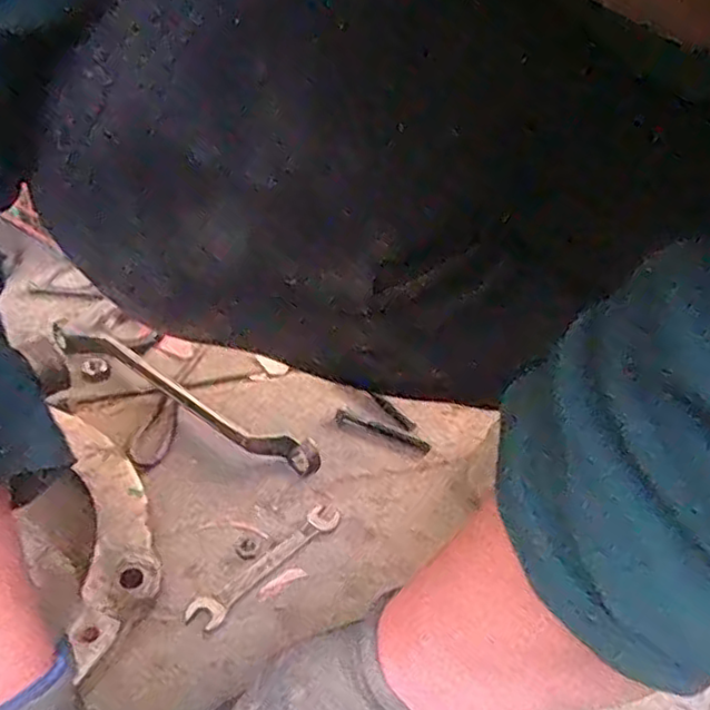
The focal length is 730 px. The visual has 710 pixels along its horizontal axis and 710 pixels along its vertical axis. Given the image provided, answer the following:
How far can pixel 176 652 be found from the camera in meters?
0.513

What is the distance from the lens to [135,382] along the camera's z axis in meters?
0.726

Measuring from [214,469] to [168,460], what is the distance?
4.1 cm

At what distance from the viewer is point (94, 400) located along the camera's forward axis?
27.63 inches

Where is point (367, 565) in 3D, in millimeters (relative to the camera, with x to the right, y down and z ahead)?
(10, 168, 582)

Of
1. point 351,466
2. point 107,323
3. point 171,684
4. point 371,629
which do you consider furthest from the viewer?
point 107,323

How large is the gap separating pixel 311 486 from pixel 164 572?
0.143 m

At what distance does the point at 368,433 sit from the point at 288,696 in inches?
13.39

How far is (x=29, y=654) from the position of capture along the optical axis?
0.294m

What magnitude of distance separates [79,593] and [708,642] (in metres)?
0.428

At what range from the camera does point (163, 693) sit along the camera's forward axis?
48.7cm

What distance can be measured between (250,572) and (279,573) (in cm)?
2.2

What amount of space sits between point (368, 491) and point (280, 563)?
0.104 meters

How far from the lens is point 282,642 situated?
527mm

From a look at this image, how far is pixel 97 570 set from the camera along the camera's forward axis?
533mm

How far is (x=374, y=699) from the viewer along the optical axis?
34.1 centimetres

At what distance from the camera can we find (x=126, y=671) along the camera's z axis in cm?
49.5

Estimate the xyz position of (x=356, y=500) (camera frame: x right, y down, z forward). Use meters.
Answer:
(0.001, 0.125, 0.630)

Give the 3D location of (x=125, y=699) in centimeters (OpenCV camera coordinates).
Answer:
(-15.1, 22.7, 48.1)

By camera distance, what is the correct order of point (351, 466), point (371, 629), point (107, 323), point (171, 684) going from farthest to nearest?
point (107, 323)
point (351, 466)
point (171, 684)
point (371, 629)

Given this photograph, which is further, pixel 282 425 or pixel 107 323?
pixel 107 323

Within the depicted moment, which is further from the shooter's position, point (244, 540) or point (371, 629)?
point (244, 540)

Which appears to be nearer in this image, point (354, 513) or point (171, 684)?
point (171, 684)
